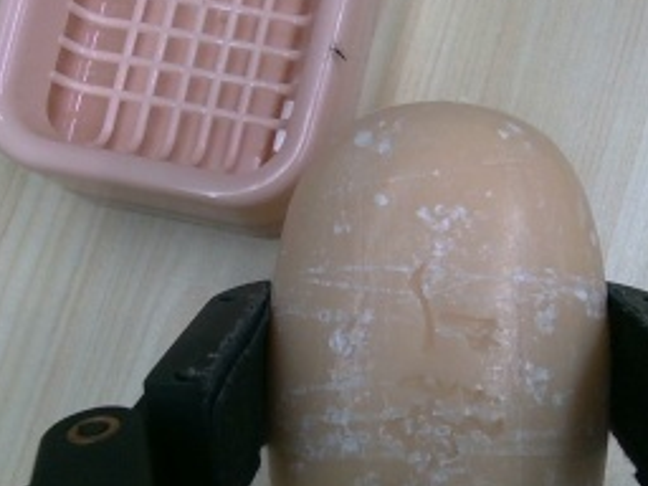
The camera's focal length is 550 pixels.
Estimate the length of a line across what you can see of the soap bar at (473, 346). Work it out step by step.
Real size ≈ 5.1 cm
Endpoints: (272, 346), (606, 346)
Size in the image = 606 − 272 = 334 px
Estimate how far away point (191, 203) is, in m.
0.133
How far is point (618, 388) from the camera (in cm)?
8.6
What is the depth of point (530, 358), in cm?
7.6
